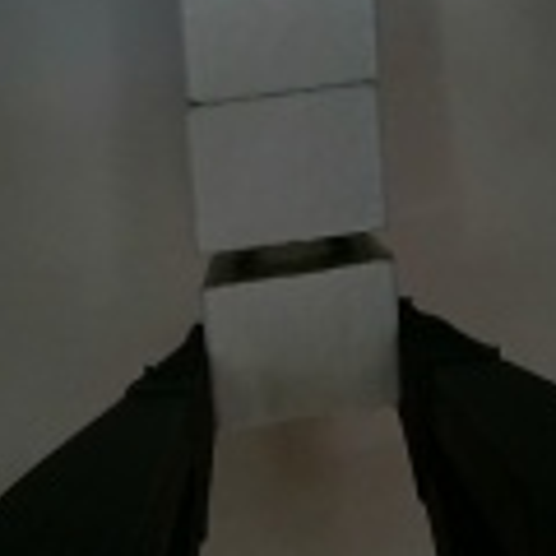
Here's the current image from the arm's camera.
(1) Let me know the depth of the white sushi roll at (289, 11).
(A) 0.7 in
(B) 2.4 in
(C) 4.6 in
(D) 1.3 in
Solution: C
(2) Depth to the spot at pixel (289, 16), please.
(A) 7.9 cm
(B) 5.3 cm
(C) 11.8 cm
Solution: C
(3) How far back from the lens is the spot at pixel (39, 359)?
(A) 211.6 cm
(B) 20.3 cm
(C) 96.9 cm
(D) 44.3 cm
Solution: B
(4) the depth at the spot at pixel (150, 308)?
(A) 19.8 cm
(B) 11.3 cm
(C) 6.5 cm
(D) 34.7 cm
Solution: A
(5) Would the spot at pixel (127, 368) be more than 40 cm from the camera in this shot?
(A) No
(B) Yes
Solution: A
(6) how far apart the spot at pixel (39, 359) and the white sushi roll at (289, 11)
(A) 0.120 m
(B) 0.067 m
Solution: A
